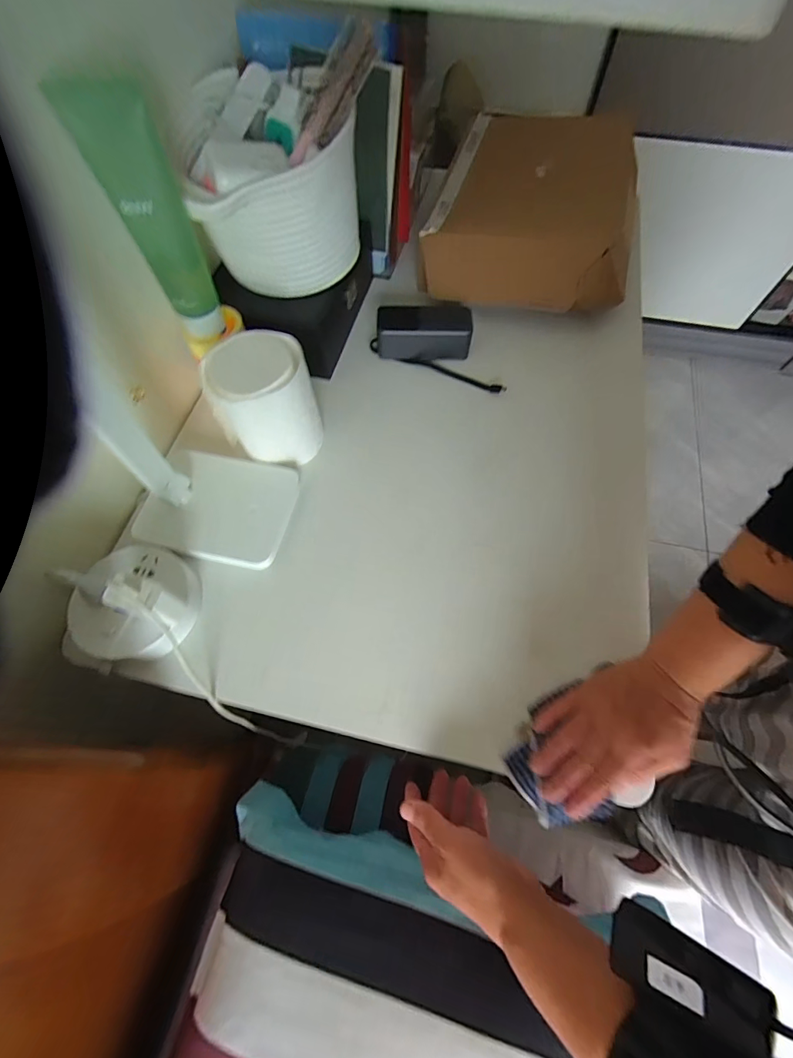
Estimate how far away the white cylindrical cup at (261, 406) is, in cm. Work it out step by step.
Edges: (261, 330), (261, 461)
Actual span ≈ 14.8 cm
Span in the image = 461 − 330 = 131 px
Focal length ≈ 420 px
Distance = focal length × actual span / span in the image = 420 × 14.8 / 131 = 47.5 cm
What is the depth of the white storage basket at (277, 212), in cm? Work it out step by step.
Edges: (234, 69), (234, 278)
Actual span ≈ 24.1 cm
Span in the image = 278 − 69 = 209 px
Distance = focal length × actual span / span in the image = 420 × 24.1 / 209 = 48.4 cm
